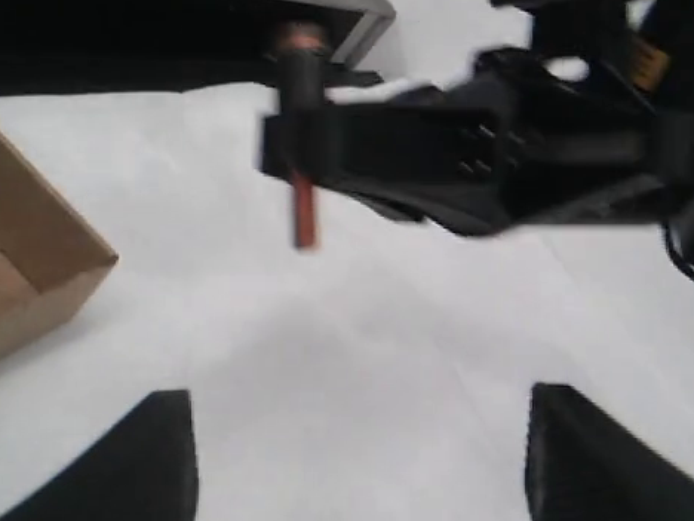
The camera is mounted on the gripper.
How far back from the lens is the spot at (x=555, y=518) (inches)? Digits only.
Answer: 4.2
How do the spot at (x=625, y=500) and the spot at (x=33, y=266) compare, which is closer to the camera?
Answer: spot at (x=625, y=500)
Estimate how far from the lens the spot at (x=153, y=318) is. I need it in inches. Digits only.
Answer: 15.8
how far is the spot at (x=555, y=518) from the spot at (x=617, y=404) in real life
I need it in inches. Digits only.
Answer: 24.1
